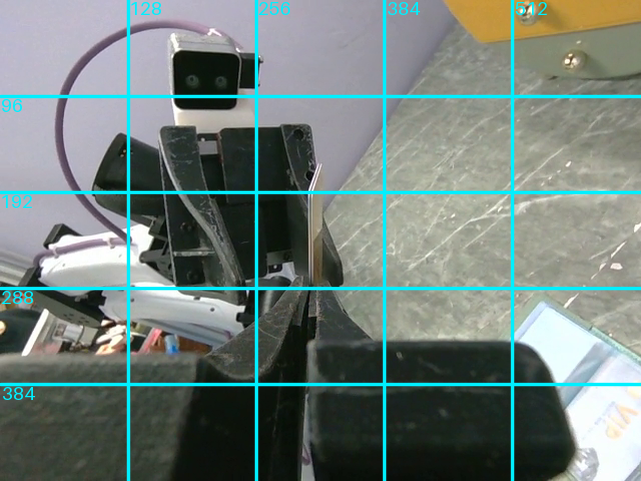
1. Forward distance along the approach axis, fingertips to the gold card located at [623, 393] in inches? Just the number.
0.5
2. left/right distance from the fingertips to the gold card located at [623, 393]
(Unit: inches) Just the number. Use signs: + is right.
8.7
